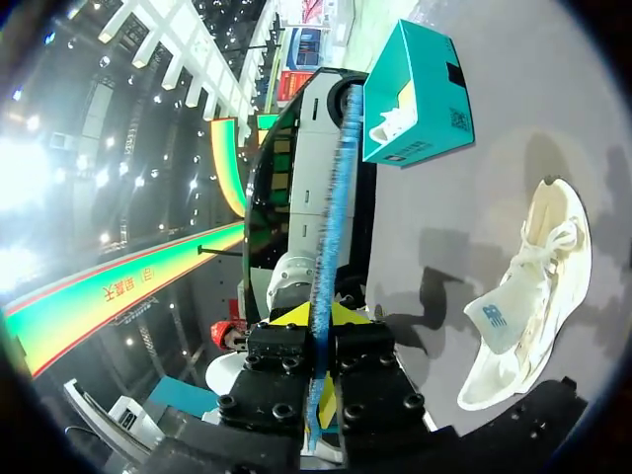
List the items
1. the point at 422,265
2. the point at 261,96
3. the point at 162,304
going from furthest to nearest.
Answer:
the point at 261,96 > the point at 162,304 > the point at 422,265

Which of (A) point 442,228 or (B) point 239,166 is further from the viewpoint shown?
(B) point 239,166

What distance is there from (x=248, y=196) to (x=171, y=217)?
4248mm

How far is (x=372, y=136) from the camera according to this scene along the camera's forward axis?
57.2 cm

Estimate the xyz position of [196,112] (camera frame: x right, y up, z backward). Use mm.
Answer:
(-3972, 3680, -5088)

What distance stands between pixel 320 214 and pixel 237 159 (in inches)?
188.73

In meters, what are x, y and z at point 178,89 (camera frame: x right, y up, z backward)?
(-4.276, 4.150, -4.171)

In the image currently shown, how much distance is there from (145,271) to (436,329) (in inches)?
246.69

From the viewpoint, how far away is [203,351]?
225.73 inches

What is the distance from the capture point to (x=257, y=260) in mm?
2634

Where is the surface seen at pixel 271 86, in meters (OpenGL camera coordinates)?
(-1.676, 4.785, -5.821)

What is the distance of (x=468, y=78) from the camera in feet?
0.873

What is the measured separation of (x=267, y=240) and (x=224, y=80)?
684.0cm

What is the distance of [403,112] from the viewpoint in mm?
411

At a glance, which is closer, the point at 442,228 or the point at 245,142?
the point at 442,228

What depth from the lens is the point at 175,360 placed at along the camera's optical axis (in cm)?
447.1

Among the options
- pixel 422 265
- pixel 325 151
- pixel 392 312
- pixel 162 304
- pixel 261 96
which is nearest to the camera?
pixel 422 265

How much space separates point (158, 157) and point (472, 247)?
6.475 meters

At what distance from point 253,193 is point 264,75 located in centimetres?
597.8

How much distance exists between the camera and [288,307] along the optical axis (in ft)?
0.733

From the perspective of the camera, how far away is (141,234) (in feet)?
13.300

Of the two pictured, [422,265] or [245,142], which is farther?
[245,142]

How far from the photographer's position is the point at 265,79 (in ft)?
19.027
